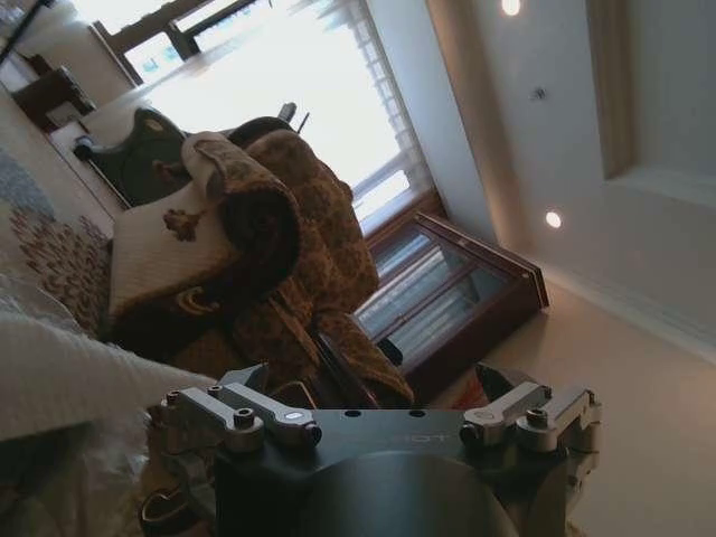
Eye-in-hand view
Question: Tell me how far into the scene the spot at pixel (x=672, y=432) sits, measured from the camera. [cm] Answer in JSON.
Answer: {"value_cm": 256}

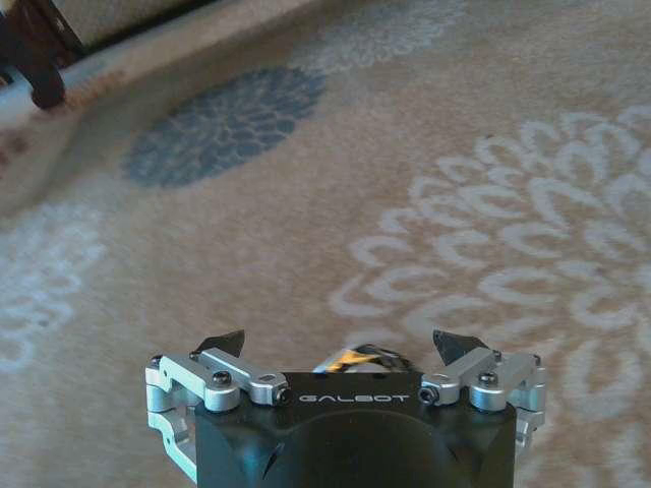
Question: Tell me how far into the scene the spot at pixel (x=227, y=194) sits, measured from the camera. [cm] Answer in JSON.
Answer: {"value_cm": 52}

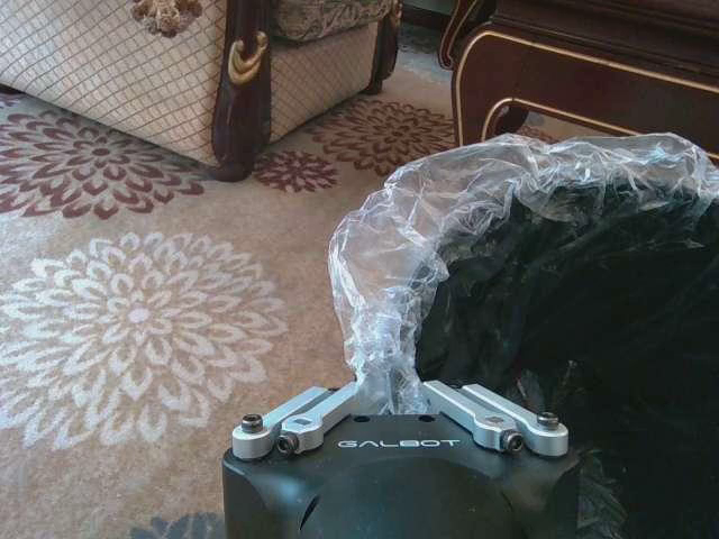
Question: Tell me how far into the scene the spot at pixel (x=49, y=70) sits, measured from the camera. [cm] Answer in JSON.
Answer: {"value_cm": 102}

